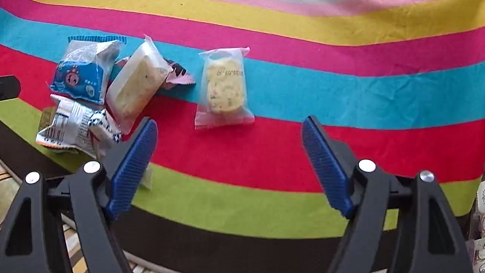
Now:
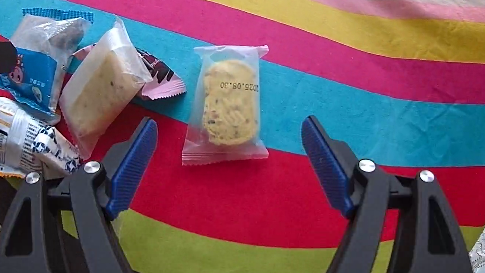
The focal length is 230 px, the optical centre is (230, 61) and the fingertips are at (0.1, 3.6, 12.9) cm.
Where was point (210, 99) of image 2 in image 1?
[211, 83]
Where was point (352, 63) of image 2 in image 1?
[319, 53]
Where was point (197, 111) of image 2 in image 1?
[203, 94]
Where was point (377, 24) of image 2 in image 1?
[340, 22]
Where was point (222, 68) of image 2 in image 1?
[218, 64]
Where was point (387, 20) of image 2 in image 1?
[349, 17]
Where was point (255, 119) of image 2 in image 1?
[243, 93]
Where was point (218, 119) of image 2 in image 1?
[217, 95]
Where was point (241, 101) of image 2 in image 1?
[232, 82]
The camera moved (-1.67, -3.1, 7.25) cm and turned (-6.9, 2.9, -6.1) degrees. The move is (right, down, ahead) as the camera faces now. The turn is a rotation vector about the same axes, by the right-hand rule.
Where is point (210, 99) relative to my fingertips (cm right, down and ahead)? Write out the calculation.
In image 1: (211, 83)
Lens distortion: small
Corrected for the turn = (211, 83) rotated by (6.9, -2.9, 6.1) degrees = (199, 53)
Shift in y = 53 - 99 = -46 px
Pixels from centre = 53 - 61 = -8 px
Depth = (focal length * move down - pixels from centre * move ahead) / shift = (230 * (-3.1) - (-8) * 7.25) / (-46) = (-713 - (-58)) / (-46) = -655 / (-46) = 14.2 cm
Right of the camera = (x - centre x) * depth / focal length = (210 - 230) * 14.2 / 230 = -1.2 cm
Down from the camera = (y - centre y) * depth / focal length = (99 - 61) * 14.2 / 230 = 2.3 cm
Offset = (right, down, depth) - fingertips = (-1.2, 2.3, 14.2) - (0.1, 3.6, 12.9) = (-1.3, -1.3, 1.3) cm
If I closed now, would that point be between the fingertips? no
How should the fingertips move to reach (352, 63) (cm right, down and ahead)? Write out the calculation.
In image 1: (319, 53)
Lens distortion: too large to triangulate
Estimated depth ~ 18.9 cm
Right of the camera ~ 11.2 cm
Down from the camera ~ 0.2 cm
Offset = (right, down, depth) - fingertips = (11.2, 0.2, 18.9) - (0.1, 3.6, 12.9) = (11.1, -3.4, 6.0) cm
If I closed now, would that point be between the fingertips? no
